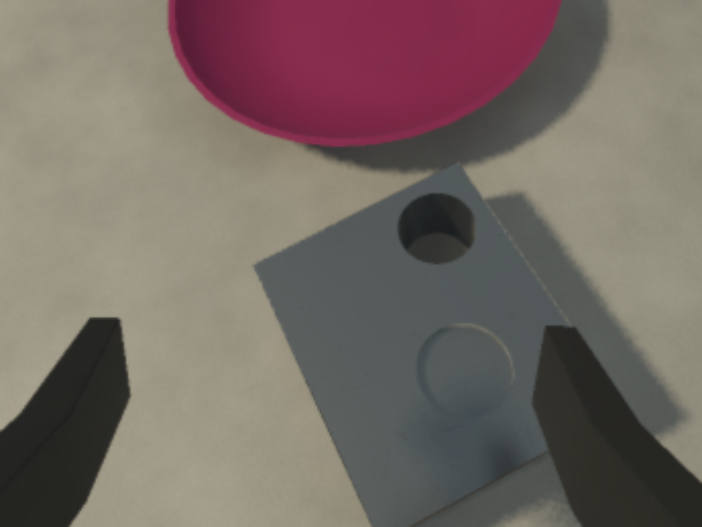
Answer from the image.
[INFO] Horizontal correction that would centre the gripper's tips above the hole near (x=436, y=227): 0.061 metres
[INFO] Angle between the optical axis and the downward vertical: 23°
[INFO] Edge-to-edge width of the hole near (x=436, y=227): 0.024 metres
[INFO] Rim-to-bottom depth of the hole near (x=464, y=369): 0.003 metres
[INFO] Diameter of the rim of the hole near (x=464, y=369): 0.026 metres
